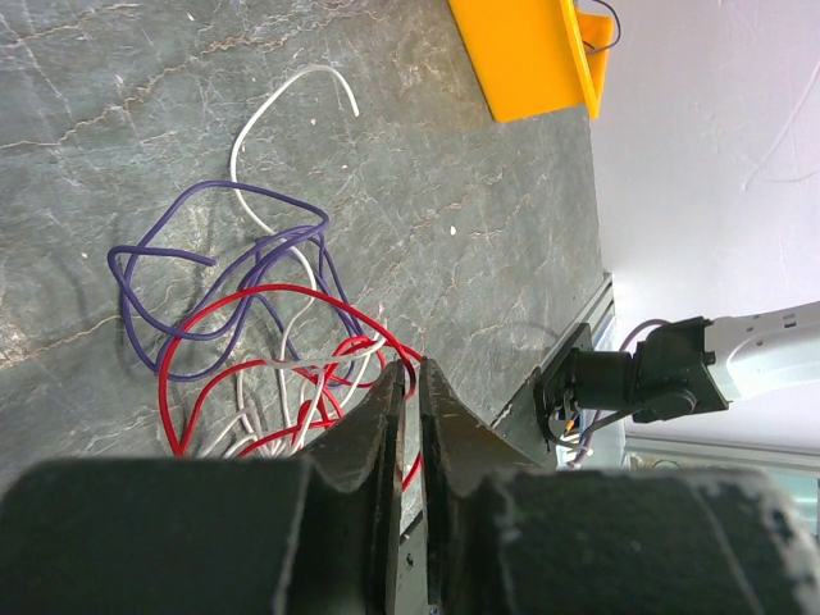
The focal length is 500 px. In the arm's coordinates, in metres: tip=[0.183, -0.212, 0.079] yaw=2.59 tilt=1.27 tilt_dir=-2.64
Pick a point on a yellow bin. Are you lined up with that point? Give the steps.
Yellow bin: pixel (533, 67)
Going straight down, the gripper lands at: (247, 374)
Error right in the image ≈ 0.190 m
Error up in the image ≈ 0.206 m
Image right, in the arm's axes = (cos(yaw), sin(yaw)) = (cos(2.59), sin(2.59)) = (-0.852, 0.524)
Image up, in the arm's axes = (-sin(yaw), cos(yaw)) = (-0.524, -0.852)
Move = error right × image right + error up × image up = 0.190 × (-0.852, 0.524) + 0.206 × (-0.524, -0.852) = (-0.270, -0.076) m
Target = tip + move = (0.183, -0.212) + (-0.270, -0.076) = (-0.087, -0.288) m
Length of the move = √((-0.270)² + (-0.076)²) = 0.280 m
Lined up (within 0.02 m)? 0.280 ≥ 0.02, so no
